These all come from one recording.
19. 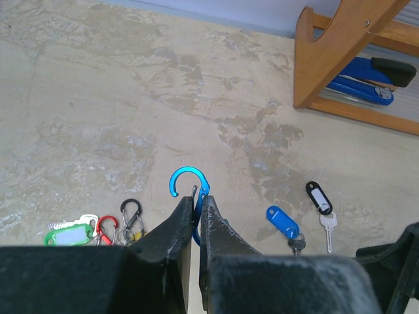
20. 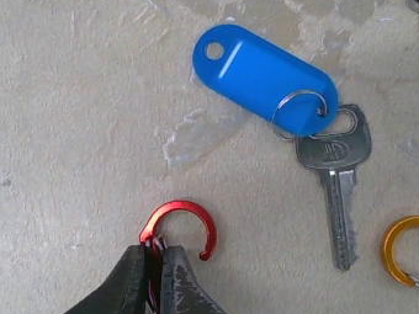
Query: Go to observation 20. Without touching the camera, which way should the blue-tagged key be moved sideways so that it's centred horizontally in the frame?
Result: left
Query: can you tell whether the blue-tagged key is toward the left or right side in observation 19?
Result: right
